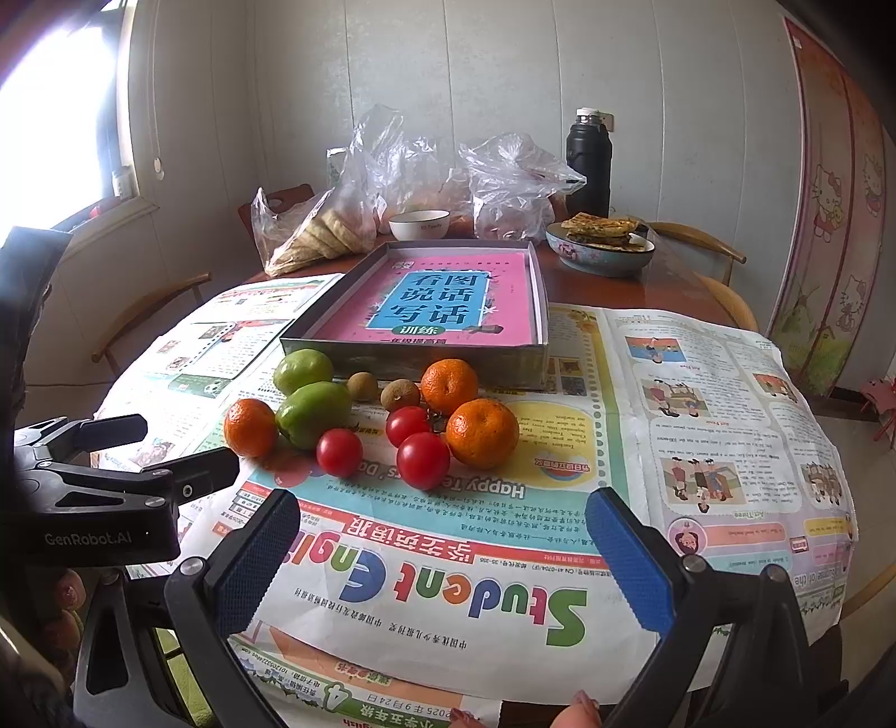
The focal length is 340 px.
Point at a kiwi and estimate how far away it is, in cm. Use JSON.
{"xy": [399, 392], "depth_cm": 23.5}
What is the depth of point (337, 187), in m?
0.49
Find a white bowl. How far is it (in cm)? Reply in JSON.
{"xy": [424, 223], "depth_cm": 54.2}
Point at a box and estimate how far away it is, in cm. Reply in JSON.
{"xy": [415, 304], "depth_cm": 37.3}
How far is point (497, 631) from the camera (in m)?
0.13
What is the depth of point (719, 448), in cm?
19.5
